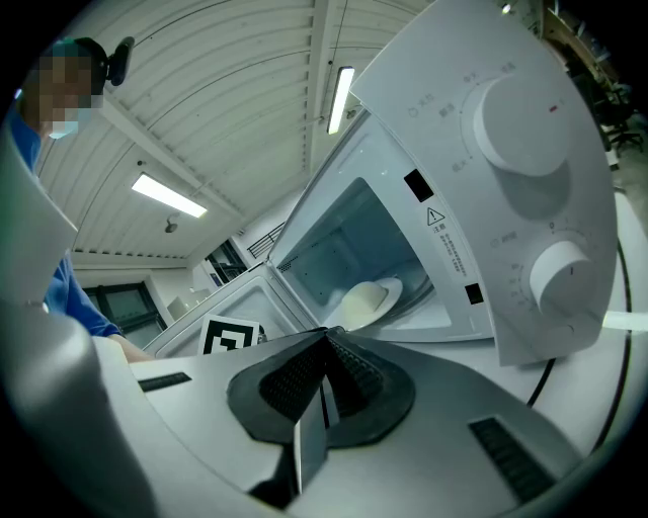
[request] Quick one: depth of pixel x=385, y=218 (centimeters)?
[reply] 36 centimetres
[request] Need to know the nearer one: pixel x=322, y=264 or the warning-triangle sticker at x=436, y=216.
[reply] the warning-triangle sticker at x=436, y=216
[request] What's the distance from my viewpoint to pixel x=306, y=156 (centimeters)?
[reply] 292 centimetres
